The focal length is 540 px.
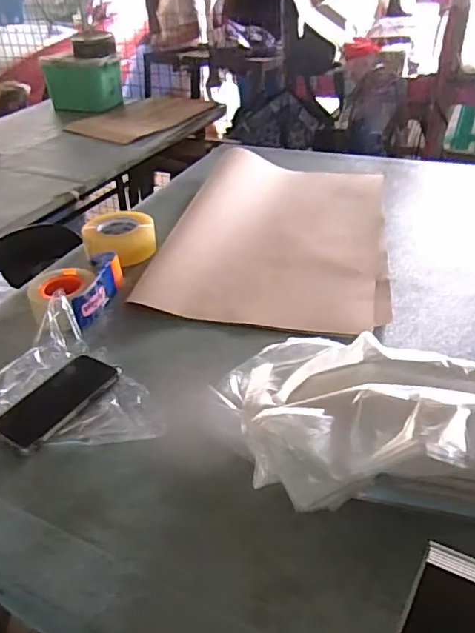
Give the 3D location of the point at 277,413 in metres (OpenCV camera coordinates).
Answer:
(0.038, 0.093, 0.511)

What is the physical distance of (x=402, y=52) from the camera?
2139 mm

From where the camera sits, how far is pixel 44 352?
731mm

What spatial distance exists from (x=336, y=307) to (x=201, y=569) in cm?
46.0

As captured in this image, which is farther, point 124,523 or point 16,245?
point 16,245

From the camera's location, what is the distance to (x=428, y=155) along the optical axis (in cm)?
215.6

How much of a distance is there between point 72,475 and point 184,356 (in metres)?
0.239

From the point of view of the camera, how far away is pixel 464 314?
809 mm

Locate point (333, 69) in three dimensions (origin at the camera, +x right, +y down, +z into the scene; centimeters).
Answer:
(37.2, -97.0, 224.4)

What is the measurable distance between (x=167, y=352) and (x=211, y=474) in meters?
0.237

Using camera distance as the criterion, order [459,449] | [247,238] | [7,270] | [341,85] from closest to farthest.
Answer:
[459,449] → [247,238] → [7,270] → [341,85]

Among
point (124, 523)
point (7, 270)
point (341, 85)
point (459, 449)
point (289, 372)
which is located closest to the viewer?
point (459, 449)

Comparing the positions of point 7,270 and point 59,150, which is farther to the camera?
point 59,150

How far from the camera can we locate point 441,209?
113.8 centimetres

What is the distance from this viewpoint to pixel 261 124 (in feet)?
7.286

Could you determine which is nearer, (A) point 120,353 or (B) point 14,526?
(B) point 14,526

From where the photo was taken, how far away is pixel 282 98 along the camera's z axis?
2.269m

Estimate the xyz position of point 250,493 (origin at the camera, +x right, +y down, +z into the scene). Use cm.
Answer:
(1.4, 18.5, 54.9)

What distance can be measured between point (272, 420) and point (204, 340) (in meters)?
0.279

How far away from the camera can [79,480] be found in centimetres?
56.5

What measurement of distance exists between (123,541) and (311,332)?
39.6cm

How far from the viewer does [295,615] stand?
44.7cm

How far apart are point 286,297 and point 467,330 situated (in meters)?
0.257
